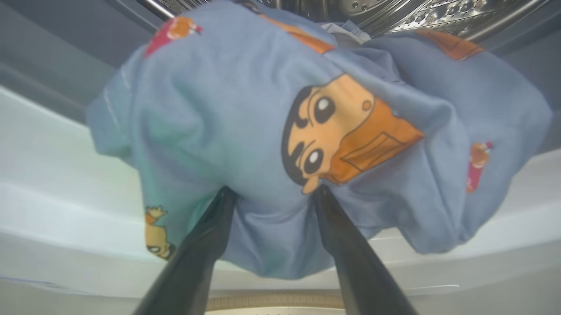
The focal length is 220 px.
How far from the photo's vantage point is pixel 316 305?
0.204m

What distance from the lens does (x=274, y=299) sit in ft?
0.665

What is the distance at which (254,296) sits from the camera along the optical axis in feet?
0.662

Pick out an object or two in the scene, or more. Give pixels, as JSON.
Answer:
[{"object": "washing machine", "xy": [53, 205]}]
